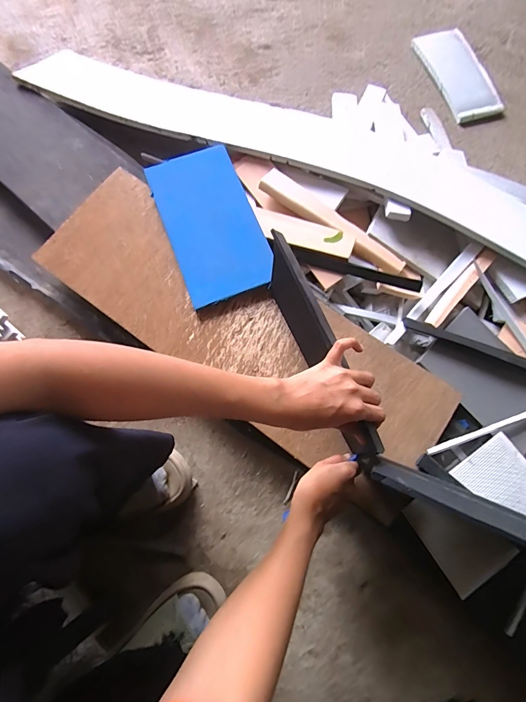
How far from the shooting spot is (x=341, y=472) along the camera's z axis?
45.7 centimetres

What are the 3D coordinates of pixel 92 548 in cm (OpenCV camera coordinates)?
(-23.9, 27.7, 51.1)

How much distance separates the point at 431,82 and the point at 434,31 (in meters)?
0.160

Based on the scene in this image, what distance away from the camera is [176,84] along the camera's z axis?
0.800 m

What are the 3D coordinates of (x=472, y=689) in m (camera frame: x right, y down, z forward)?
(0.283, 0.458, 0.494)

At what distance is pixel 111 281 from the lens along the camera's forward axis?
604 millimetres

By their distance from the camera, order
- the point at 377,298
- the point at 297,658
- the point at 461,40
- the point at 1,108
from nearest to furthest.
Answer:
the point at 297,658, the point at 377,298, the point at 1,108, the point at 461,40

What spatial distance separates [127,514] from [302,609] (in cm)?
29.0

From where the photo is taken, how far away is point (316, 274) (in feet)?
2.054

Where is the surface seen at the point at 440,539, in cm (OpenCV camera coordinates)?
(24.2, 25.7, 49.8)

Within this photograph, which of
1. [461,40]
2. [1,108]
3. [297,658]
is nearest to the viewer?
[297,658]

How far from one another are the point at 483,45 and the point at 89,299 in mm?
1074

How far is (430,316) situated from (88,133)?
722 millimetres

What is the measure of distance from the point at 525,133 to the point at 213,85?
2.287 feet

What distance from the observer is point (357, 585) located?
1.755 ft

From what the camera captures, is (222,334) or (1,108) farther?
(1,108)

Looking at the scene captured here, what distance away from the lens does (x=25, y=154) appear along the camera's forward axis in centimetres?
68.5

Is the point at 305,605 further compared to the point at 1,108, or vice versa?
the point at 1,108

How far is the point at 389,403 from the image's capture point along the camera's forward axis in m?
0.551

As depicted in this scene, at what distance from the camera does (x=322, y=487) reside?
1.422ft

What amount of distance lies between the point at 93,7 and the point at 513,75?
99.5cm

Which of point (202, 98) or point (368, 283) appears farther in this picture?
point (202, 98)

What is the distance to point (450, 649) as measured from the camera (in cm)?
51.3
